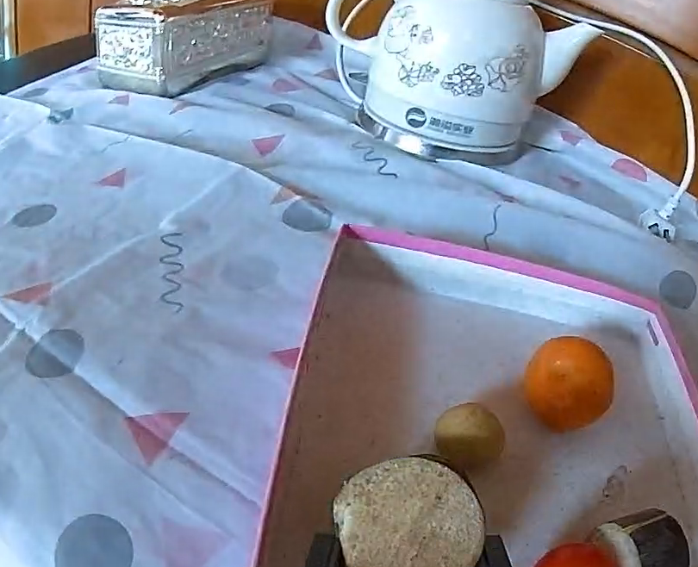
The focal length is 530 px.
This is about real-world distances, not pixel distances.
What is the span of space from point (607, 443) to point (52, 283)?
29.2 cm

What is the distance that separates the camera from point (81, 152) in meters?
0.377

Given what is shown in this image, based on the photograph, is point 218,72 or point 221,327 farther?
point 218,72

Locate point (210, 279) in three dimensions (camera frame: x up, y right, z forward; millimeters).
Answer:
(4, -72, 271)

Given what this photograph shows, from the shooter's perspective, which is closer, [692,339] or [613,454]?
[613,454]

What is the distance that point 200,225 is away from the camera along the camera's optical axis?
309 mm

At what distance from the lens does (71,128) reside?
16.22 inches

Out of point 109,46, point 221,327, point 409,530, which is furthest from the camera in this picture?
point 109,46

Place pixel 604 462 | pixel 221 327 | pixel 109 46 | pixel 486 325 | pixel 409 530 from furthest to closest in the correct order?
pixel 109 46 > pixel 486 325 > pixel 221 327 > pixel 604 462 > pixel 409 530

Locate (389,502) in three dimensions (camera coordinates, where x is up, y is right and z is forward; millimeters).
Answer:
(-46, 8, 104)

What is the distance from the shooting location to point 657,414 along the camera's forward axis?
0.774ft

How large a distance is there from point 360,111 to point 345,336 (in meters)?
0.305

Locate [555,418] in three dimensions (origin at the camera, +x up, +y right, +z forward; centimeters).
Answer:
(-5.5, 8.7, 20.6)

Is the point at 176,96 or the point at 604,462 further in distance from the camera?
the point at 176,96

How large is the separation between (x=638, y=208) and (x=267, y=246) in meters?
0.352

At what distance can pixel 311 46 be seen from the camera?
61.5 cm

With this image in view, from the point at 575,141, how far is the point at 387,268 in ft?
1.052

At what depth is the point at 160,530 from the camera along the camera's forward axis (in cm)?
16.0

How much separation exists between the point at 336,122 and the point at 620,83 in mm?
282

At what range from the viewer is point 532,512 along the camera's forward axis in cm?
18.3

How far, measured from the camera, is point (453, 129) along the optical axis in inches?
16.53

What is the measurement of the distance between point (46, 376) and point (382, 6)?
0.518 meters

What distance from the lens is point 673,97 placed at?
1.417ft
